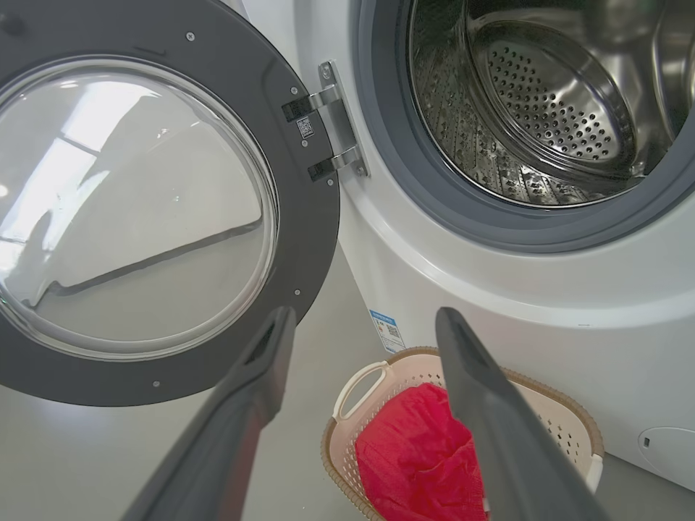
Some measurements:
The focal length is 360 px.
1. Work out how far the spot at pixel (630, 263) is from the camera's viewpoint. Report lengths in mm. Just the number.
279
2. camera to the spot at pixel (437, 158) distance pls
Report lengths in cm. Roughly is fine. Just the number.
42
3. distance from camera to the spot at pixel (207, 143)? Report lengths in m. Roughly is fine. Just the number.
0.35
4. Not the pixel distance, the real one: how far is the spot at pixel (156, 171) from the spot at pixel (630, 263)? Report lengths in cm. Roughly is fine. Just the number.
43
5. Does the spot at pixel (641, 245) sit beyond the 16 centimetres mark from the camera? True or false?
true
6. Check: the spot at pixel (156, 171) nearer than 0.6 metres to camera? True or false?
true
